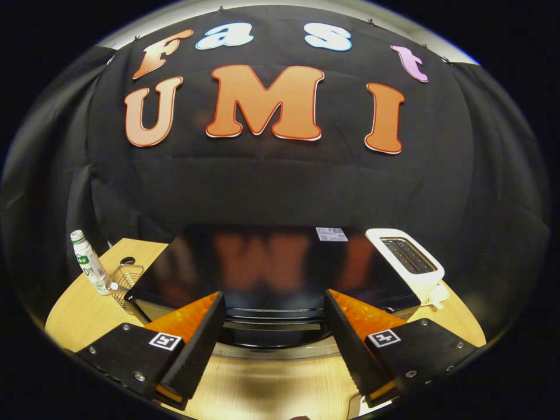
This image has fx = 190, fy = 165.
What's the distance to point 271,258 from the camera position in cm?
21.8 centimetres
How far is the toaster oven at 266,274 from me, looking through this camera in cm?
18.9 centimetres
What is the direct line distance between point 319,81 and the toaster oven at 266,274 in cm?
61.0 centimetres
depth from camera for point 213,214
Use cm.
62.7 centimetres
